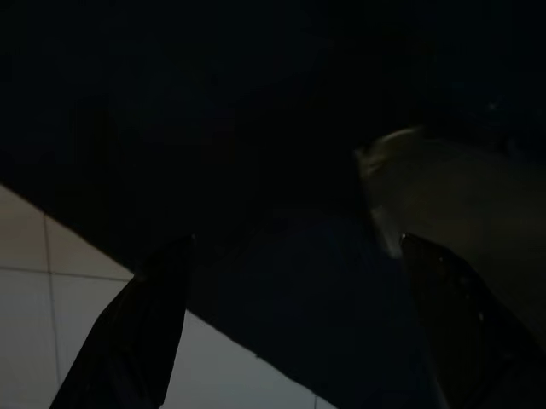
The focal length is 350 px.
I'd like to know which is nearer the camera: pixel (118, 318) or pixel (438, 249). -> pixel (118, 318)
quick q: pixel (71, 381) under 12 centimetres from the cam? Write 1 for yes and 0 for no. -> 1
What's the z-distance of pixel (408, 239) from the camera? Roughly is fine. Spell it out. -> eleven centimetres
